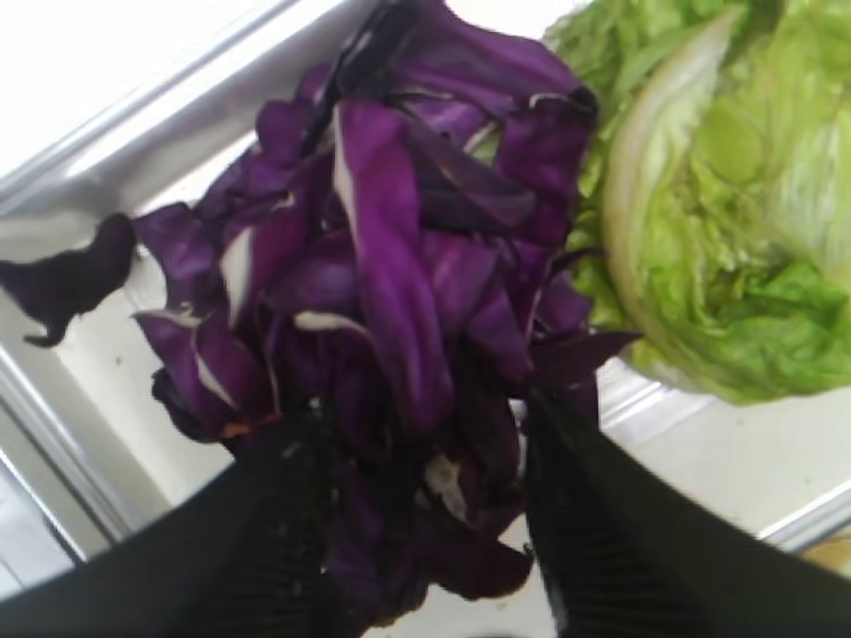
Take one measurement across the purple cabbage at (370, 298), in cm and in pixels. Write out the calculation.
Actual size ≈ 10.7 cm
Endpoints: (257, 131), (516, 515)
Apparent size = √((516 - 257)² + (515 - 131)²) = 463 px
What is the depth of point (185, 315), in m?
0.135
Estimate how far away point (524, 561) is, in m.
0.148
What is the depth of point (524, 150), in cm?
13.7
